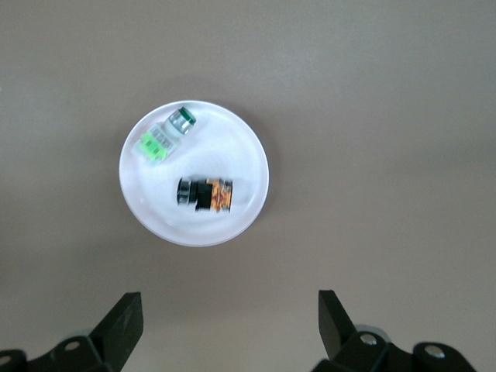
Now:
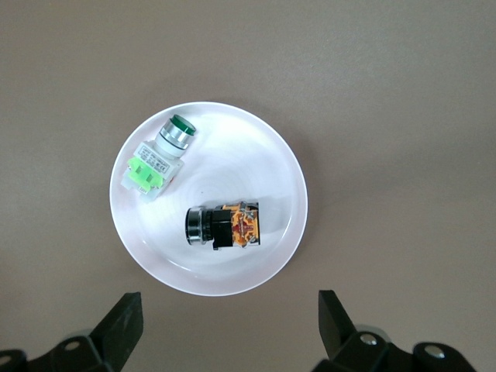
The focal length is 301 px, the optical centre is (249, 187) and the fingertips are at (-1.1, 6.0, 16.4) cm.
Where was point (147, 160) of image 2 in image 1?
[157, 137]
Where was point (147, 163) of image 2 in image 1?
[156, 140]
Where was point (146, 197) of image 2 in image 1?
[149, 164]
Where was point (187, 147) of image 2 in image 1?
[187, 133]
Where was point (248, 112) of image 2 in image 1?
[236, 115]
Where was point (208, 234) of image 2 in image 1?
[193, 199]
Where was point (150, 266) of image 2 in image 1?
[143, 218]
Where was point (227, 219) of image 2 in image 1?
[209, 191]
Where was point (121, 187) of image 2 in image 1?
[130, 153]
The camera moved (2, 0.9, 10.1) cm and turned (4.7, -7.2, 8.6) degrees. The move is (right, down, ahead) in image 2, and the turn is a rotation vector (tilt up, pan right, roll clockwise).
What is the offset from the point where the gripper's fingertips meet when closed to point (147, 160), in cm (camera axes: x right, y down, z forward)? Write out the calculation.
Same point in image 1: (157, 137)
Lens distortion: small
Without the rotation = (157, 137) rotated by (-4.7, 7.2, -8.6) degrees = (193, 174)
Disparity in x = 193 − 147 = 46 px
Pixels from centre = 193 − 249 = -56 px
Depth = (focal length × move right − pixels from centre × move ahead) ÷ disparity = (301 × 2 − (-56) × 10.1) ÷ 46 = (602 − (-565.6)) ÷ 46 = 1167.6 ÷ 46 = 25.4 cm
Right of the camera = (x − centre x) × depth ÷ focal length = (147 − 249) × 25.4 ÷ 301 = -8.6 cm
Down from the camera = (y − centre y) × depth ÷ focal length = (160 − 187) × 25.4 ÷ 301 = -2.3 cm
From the fingertips = (right, down, depth) − fingertips = (-8.6, -2.3, 25.4) − (-1.1, 6.0, 16.4) = (-7.5, -8.3, 9.0) cm
Between the fingers? no
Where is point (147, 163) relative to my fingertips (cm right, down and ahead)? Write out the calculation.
Same point in image 1: (156, 140)
Lens distortion: small
Without the rotation = (156, 140) rotated by (-4.7, 7.2, -8.6) degrees = (193, 177)
Disparity in x = 193 − 147 = 46 px
Pixels from centre = 193 − 249 = -56 px
Depth = (focal length × move right − pixels from centre × move ahead) ÷ disparity = (301 × 2 − (-56) × 10.1) ÷ 46 = (602 − (-565.6)) ÷ 46 = 1167.6 ÷ 46 = 25.4 cm
Right of the camera = (x − centre x) × depth ÷ focal length = (147 − 249) × 25.4 ÷ 301 = -8.6 cm
Down from the camera = (y − centre y) × depth ÷ focal length = (163 − 187) × 25.4 ÷ 301 = -2.0 cm
From the fingertips = (right, down, depth) − fingertips = (-8.6, -2.0, 25.4) − (-1.1, 6.0, 16.4) = (-7.5, -8.0, 9.0) cm
Between the fingers? no
